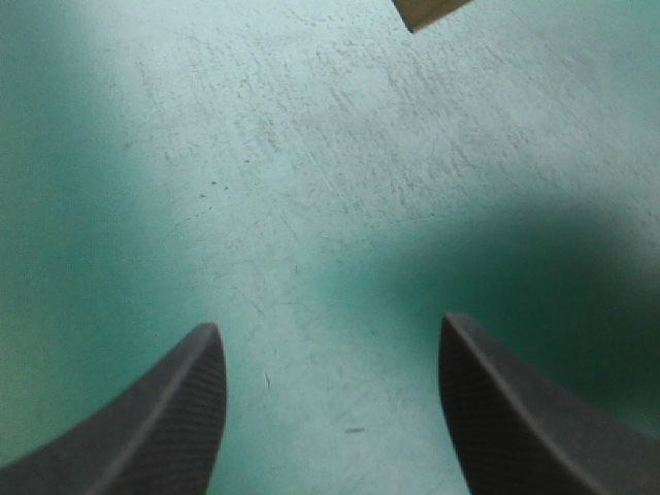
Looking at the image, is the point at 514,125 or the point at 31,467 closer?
the point at 31,467

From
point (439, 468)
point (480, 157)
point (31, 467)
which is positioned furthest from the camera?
point (480, 157)

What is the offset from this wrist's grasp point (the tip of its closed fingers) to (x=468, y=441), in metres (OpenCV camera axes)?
(0.026, 0.011, -0.020)

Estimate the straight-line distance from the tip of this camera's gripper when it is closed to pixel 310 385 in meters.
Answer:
0.15

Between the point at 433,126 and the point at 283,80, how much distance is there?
0.12 metres

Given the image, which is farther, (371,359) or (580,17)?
(580,17)

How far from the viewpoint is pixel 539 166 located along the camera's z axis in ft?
1.17

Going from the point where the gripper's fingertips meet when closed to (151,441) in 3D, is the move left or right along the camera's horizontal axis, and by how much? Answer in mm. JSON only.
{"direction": "left", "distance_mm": 27}

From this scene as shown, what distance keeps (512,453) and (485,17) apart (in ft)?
1.53

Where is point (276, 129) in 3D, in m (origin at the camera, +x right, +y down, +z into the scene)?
(-0.036, -0.068, 0.372)

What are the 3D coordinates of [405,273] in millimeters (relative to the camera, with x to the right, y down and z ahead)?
(47, 31, 301)

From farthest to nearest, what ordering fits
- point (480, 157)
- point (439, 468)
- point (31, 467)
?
point (480, 157) → point (439, 468) → point (31, 467)

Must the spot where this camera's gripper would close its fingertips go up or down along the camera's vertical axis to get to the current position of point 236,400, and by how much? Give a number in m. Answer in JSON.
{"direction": "down", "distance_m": 0.057}

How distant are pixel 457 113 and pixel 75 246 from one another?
0.28 meters

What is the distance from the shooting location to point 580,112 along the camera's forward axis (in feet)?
1.28

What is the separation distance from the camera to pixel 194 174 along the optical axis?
0.34 metres

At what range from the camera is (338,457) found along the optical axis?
240 millimetres

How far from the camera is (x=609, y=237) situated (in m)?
0.32

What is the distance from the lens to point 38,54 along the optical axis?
416 millimetres

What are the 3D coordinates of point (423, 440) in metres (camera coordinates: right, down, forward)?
(0.047, 0.105, 0.246)

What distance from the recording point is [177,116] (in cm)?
37.8

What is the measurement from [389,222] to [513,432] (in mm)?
247

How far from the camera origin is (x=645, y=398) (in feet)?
0.86

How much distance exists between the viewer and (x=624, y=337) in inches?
11.10

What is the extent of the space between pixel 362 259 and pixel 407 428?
9.8 cm

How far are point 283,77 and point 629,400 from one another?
0.32m

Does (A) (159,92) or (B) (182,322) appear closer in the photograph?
(B) (182,322)
